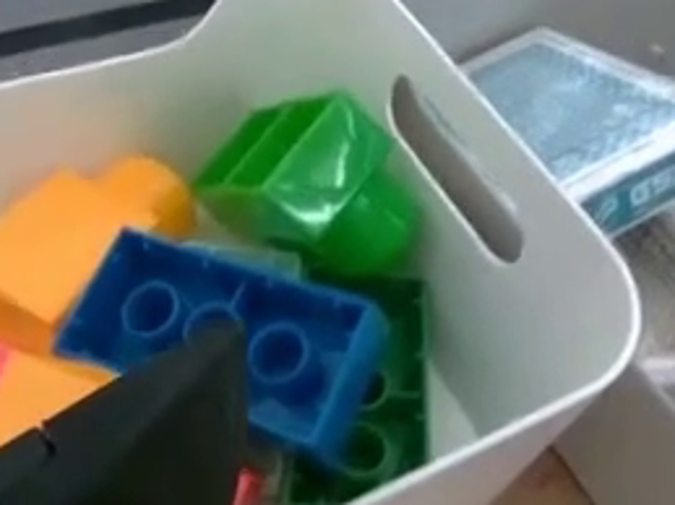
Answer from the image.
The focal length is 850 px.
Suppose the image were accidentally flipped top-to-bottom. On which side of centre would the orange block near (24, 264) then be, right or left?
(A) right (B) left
B
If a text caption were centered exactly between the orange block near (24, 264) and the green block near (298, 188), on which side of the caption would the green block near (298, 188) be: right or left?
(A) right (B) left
A
